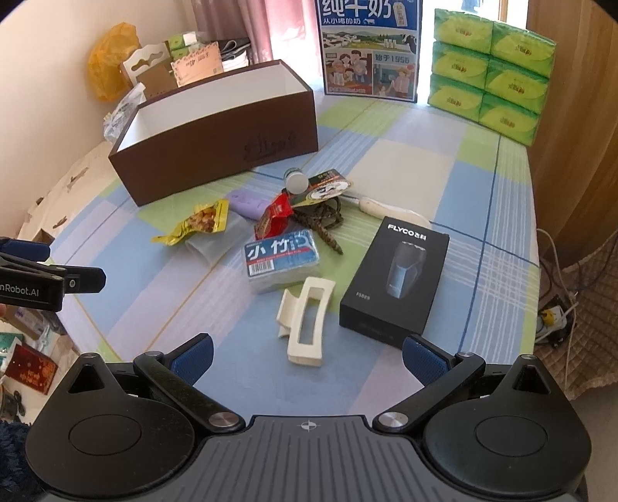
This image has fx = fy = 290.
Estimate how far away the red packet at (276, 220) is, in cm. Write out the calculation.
True size ≈ 3.3 cm
Edge pixels: (264, 212), (286, 227)
Size in pixels = sqrt((286 - 264)^2 + (227 - 212)^2) = 27 px
Depth = focal length * true size / size in pixels = 290 * 3.3 / 27 = 35.4 cm
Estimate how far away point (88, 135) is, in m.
1.29
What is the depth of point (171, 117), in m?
0.55
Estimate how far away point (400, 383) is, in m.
0.25
